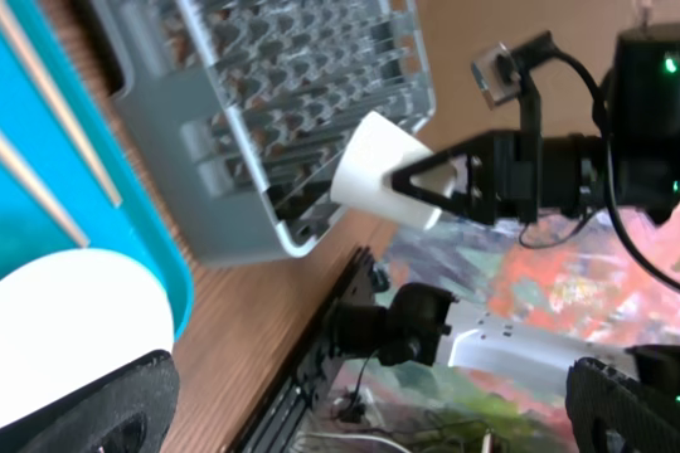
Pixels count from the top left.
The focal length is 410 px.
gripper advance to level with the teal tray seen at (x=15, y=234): 15.4 centimeters
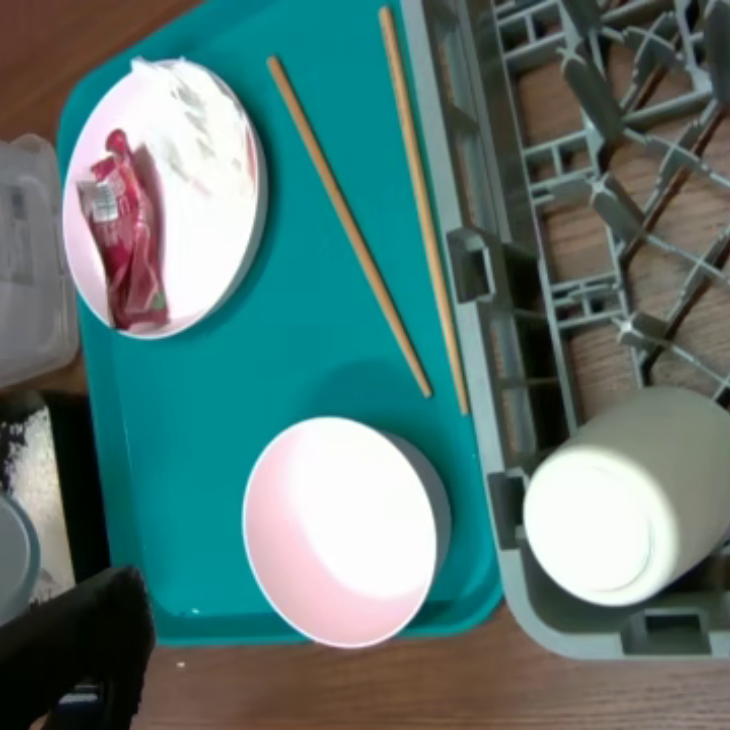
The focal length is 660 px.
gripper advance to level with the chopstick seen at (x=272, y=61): 38.8 centimeters
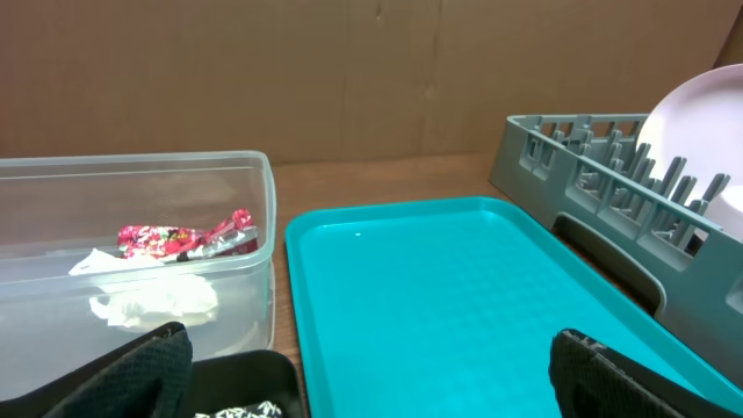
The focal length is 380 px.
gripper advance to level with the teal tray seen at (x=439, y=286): 23.0 centimeters
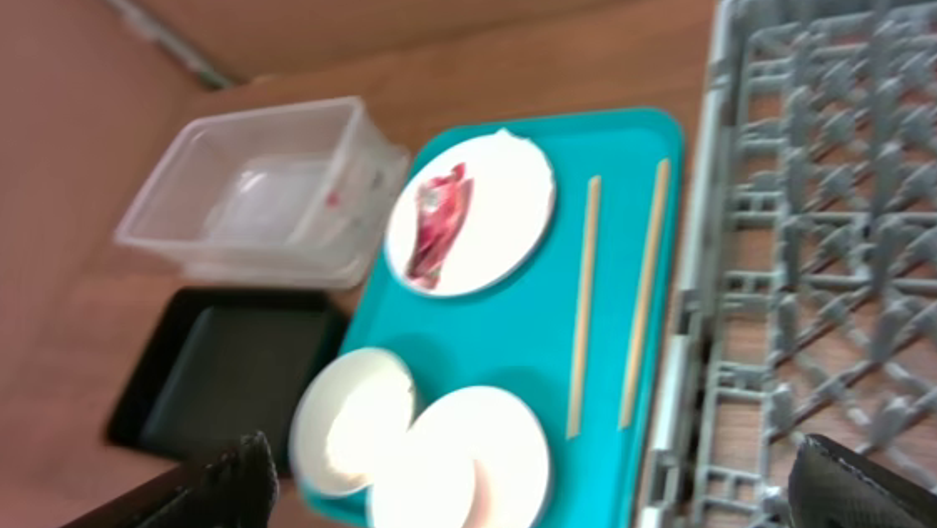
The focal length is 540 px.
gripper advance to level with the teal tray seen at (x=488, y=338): 34.4 centimeters
